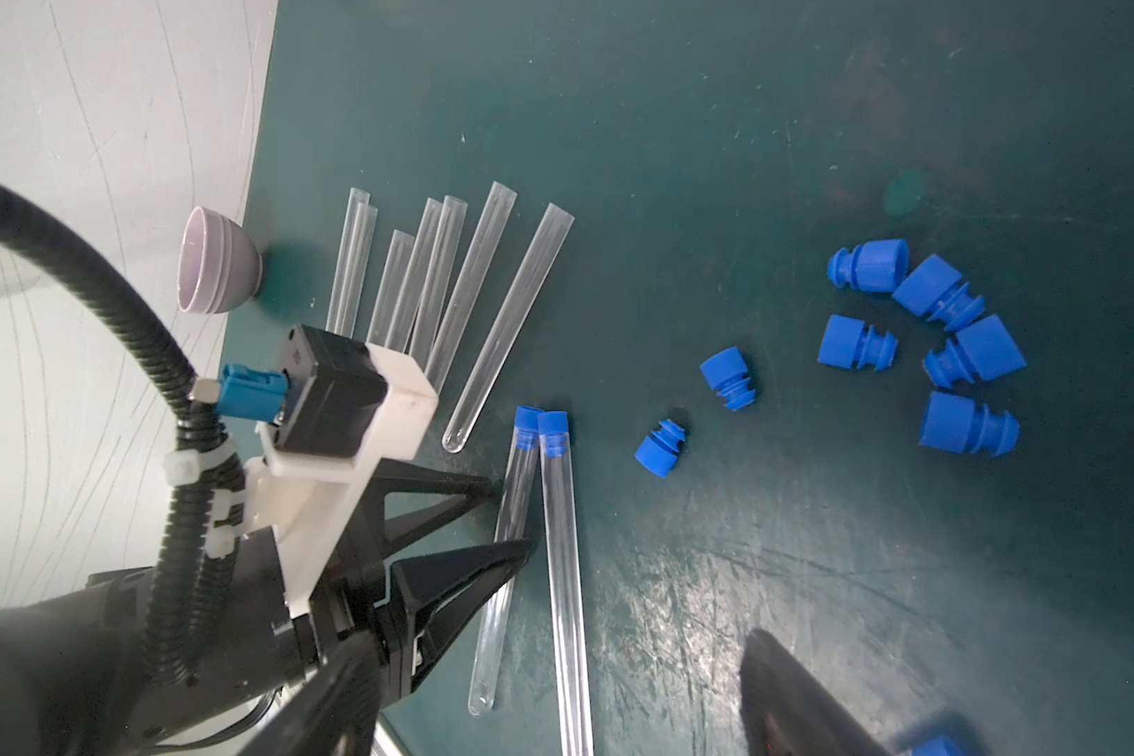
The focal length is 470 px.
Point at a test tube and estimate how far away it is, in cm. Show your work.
Pixel: (556, 221)
Endpoints: (447, 450), (562, 210)
Span in pixels = sqrt((562 - 447)^2 + (450 - 210)^2) = 266 px
Real span: about 15.6 cm
Depth = focal length * real span / span in pixels = 470 * 15.6 / 266 = 27.6 cm
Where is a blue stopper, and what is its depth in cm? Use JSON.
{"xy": [869, 268], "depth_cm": 15.5}
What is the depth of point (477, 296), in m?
0.305
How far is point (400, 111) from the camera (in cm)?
39.5
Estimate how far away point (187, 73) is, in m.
0.606
